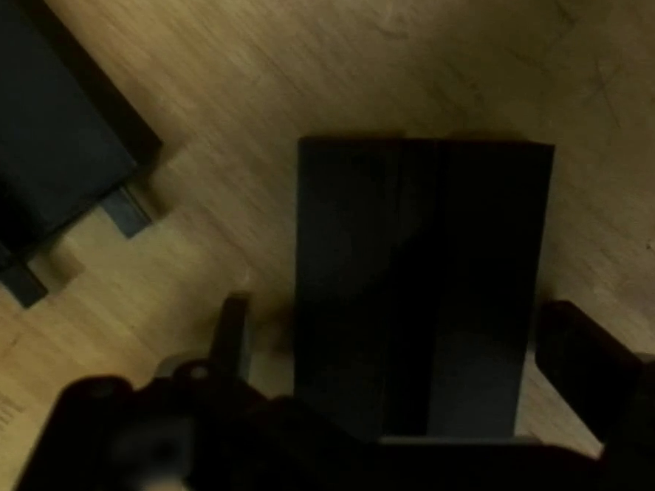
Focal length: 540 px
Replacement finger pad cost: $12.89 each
Which is the closer of the two, the spot at (x=294, y=36) or the spot at (x=621, y=266)? the spot at (x=294, y=36)
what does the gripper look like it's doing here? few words Lining up to grasp a black rectangular object
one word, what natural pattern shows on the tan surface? Grain
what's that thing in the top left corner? It's a dark boxy object with two short prongs sticking out of one end.
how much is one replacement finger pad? One replacement finger pad costs $12.89.
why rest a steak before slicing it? Resting lets the meat hold onto more of its juices when it's cut.
How far is the spot at (x=563, y=410) from me, looking through this camera? 17.4 cm
